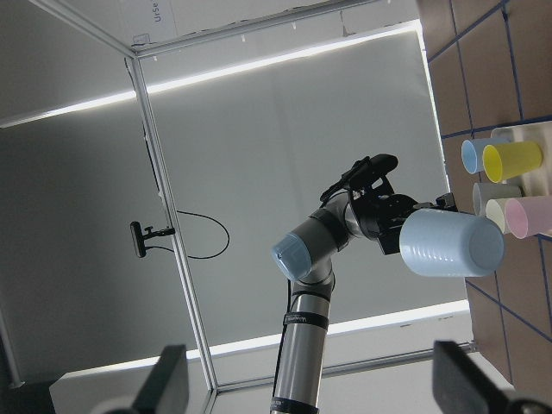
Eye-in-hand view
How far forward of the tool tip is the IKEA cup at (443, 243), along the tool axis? 23.3cm
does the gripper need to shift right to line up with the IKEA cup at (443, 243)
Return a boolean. True
